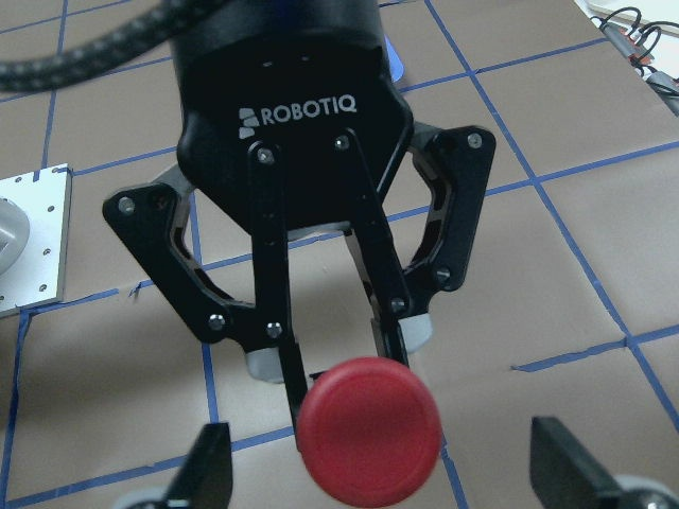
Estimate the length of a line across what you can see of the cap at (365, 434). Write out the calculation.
Physical span: about 3.8 cm
Opposite edges: (304, 461), (435, 404)
Span in the image = sqrt((435 - 304)^2 + (461 - 404)^2) = 143 px
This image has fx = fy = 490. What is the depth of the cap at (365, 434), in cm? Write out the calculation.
Depth = focal length * physical span / span in the image = 490 * 3.8 / 143 = 13.0 cm
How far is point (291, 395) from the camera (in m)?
0.171
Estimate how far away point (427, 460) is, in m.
0.131
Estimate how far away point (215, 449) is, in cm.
13.0
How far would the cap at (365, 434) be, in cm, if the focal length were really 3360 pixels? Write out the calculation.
Depth = focal length * physical span / span in the image = 3360 * 3.8 / 143 = 89.3 cm
